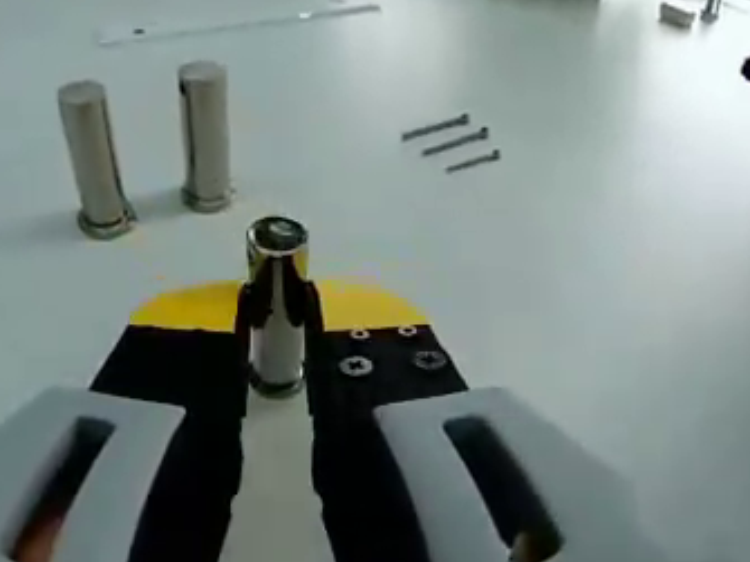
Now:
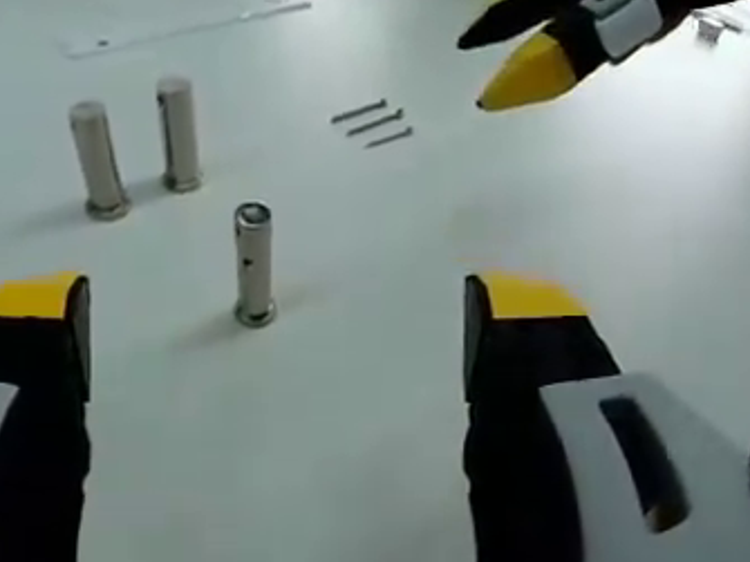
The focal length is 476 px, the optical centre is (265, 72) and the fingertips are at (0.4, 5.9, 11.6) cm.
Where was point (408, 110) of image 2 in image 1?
[493, 131]
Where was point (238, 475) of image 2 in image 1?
out of view
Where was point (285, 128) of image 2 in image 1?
[347, 143]
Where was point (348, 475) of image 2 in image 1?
out of view
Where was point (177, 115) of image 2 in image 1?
[204, 112]
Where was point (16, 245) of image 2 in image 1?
[8, 254]
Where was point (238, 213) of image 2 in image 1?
[255, 228]
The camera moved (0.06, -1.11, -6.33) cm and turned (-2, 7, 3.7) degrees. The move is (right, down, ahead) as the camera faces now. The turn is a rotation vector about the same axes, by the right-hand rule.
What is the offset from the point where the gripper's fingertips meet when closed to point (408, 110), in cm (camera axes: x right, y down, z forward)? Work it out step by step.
Same point in image 1: (493, 131)
Lens distortion: too large to triangulate
Estimated depth ≈ 35.4 cm
Right of the camera ≈ 11.0 cm
Down from the camera ≈ 3.0 cm
From the fingertips = (right, down, depth) − fingertips = (11.0, 3.0, 35.4) − (0.4, 5.9, 11.6) = (10.6, -2.9, 23.8) cm
Between the fingers? no
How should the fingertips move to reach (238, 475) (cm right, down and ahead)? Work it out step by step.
Same point in image 1: out of view, so can't triangulate
Estimated depth ≈ 12.3 cm
Right of the camera ≈ -1.0 cm
Down from the camera ≈ 14.3 cm
From the fingertips = (right, down, depth) − fingertips = (-1.0, 14.3, 12.3) − (0.4, 5.9, 11.6) = (-1.4, 8.4, 0.7) cm
Between the fingers? no
